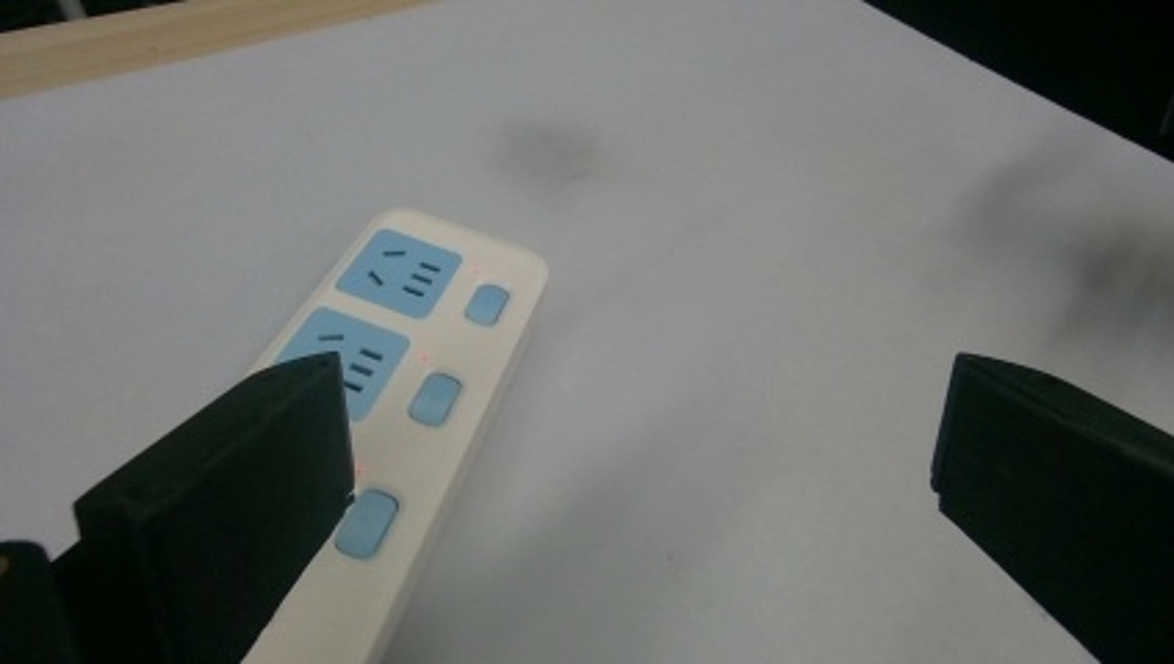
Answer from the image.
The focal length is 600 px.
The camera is 20.1 cm above the table.
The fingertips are 10.8 cm off the table.
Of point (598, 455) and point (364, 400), point (364, 400) is higher.
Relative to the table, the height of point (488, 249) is 3.0 cm.
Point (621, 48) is 0.0 cm above the table.
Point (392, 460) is 3.0 cm above the table.
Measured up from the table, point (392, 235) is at 3.1 cm.
